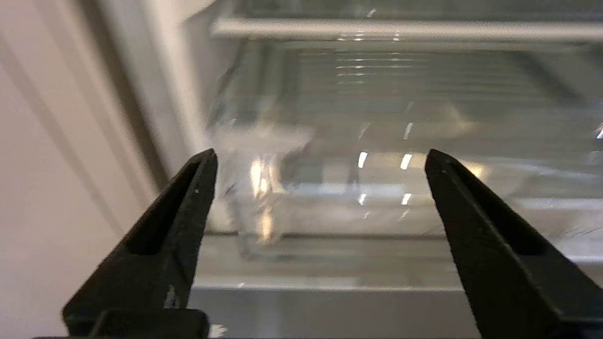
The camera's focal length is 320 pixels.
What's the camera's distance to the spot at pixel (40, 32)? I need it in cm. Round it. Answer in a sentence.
In camera coordinates, the spot at pixel (40, 32) has a depth of 24 cm.
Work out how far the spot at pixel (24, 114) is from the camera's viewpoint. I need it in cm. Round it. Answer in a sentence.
The spot at pixel (24, 114) lies at roughly 30 cm from the camera.
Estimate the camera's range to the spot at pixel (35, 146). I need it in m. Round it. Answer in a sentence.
The distance between the lens and the spot at pixel (35, 146) is 0.33 m.
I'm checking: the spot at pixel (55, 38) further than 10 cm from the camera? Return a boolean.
True
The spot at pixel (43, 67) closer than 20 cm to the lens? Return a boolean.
False
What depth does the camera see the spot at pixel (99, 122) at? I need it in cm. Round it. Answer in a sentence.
From the viewpoint of this photo, the spot at pixel (99, 122) is 31 cm away.
